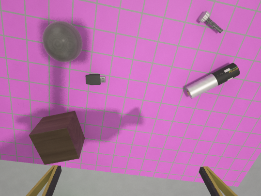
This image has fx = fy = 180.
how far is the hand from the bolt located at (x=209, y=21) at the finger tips 194 millimetres
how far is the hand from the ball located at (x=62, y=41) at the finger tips 143 millimetres
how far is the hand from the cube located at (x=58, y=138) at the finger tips 135 millimetres
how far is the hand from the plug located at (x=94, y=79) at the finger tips 149 millimetres
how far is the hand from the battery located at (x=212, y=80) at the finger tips 175 millimetres
